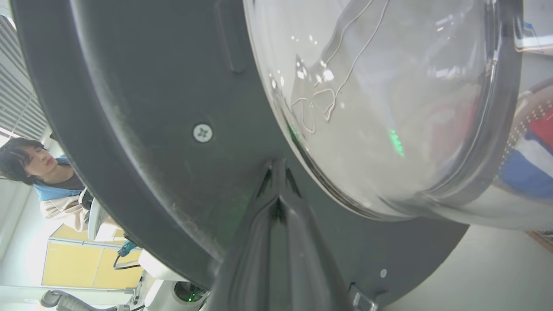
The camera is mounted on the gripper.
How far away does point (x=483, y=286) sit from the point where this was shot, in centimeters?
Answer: 41.1 centimeters from the camera.
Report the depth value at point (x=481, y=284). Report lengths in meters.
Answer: That's 0.416 meters.
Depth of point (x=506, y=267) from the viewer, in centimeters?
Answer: Maybe 39.6 centimeters.
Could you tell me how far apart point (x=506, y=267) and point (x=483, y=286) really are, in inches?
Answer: I get 2.3 inches.
